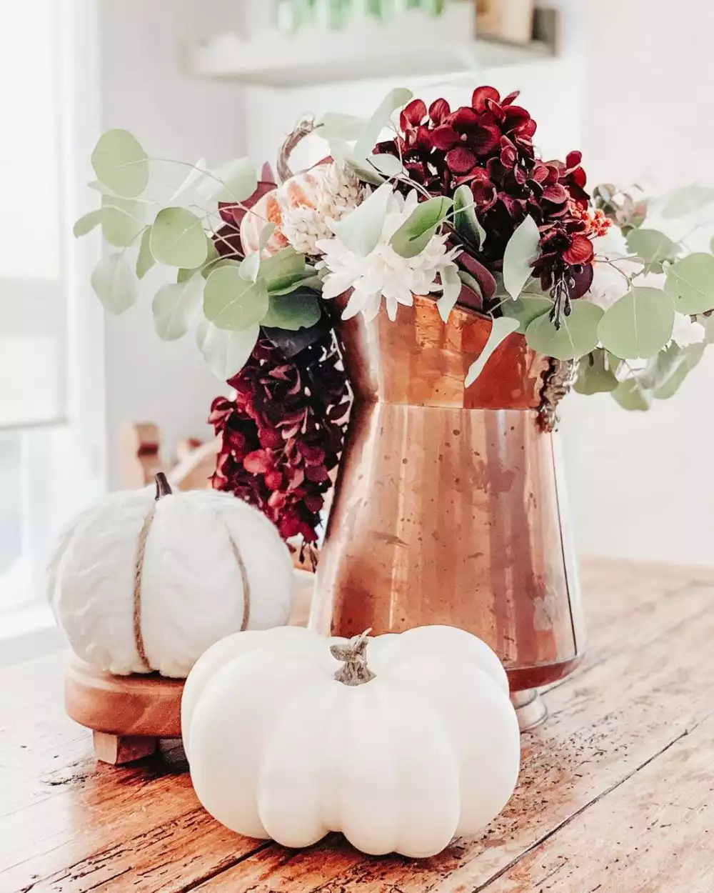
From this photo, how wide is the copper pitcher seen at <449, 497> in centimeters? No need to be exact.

17

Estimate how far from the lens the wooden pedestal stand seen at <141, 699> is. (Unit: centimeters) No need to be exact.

110

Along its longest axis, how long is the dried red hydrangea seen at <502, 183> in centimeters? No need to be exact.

16

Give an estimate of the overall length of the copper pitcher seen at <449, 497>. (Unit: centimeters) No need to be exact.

30

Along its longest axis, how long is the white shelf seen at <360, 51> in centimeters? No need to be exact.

59

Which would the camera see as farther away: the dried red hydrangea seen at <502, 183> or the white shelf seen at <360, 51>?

white shelf

